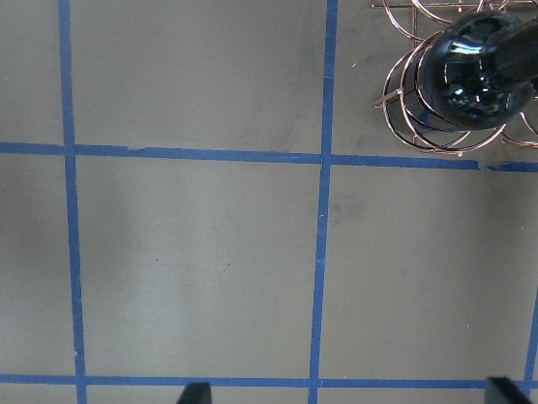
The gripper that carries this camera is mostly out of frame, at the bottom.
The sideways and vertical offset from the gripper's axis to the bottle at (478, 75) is 3.3 in to the right and 5.3 in up.
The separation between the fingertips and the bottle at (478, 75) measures 7.6 in.
